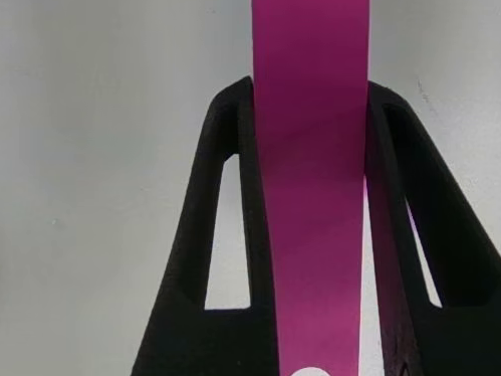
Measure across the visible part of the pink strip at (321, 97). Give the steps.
Real size ≈ 2.0 cm
Edge pixels: (254, 97), (365, 97)
Size in the image = 365 − 254 = 111 px
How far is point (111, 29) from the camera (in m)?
0.162
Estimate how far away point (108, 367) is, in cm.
19.4
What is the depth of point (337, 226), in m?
0.123
